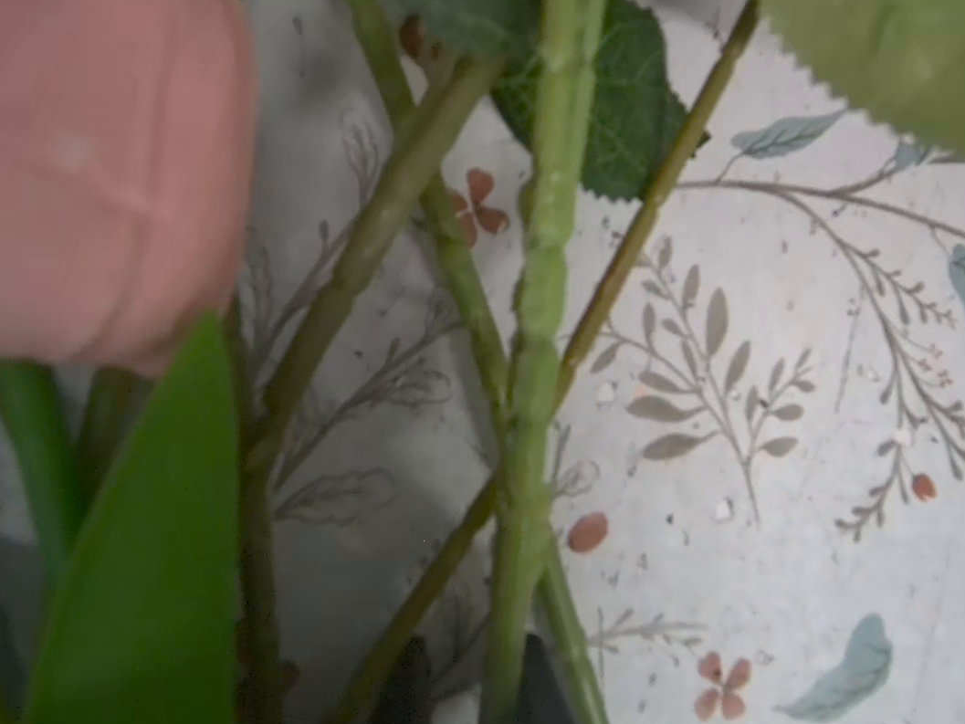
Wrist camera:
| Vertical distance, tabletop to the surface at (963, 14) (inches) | 1.8 |
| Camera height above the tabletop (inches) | 3.9 |
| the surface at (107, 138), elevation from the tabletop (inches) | 1.6 |
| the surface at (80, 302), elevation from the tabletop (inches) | 1.6 |
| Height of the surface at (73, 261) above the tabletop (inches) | 1.6 |
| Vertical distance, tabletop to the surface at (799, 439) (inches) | 0.0 |
